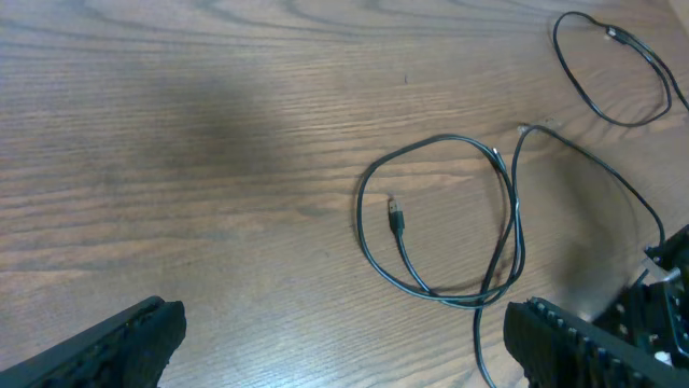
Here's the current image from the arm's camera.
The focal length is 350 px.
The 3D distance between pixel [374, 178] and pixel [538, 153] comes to 0.239 m.
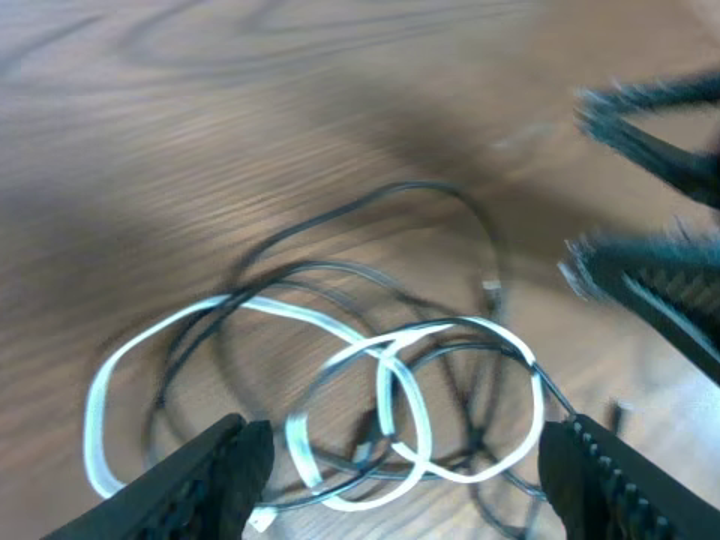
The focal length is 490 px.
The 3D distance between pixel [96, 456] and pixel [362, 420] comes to 0.154 m.
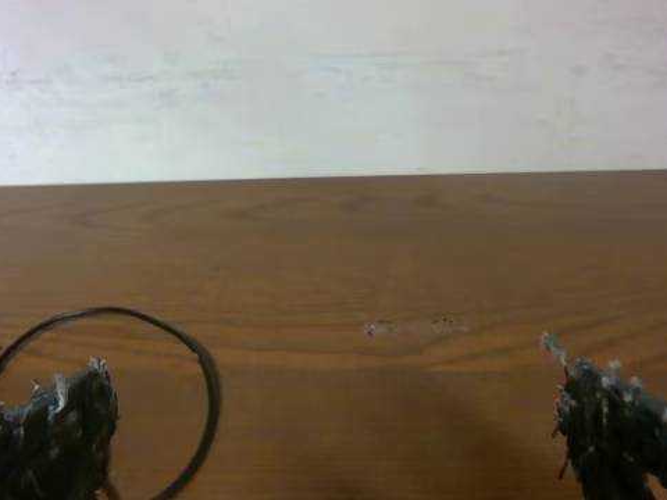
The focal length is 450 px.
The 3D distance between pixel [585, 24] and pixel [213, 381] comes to 0.549 m.
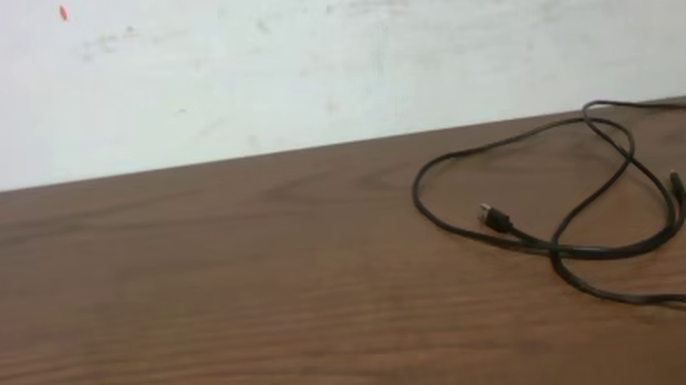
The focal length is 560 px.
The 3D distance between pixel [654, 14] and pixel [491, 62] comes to 0.184 m.
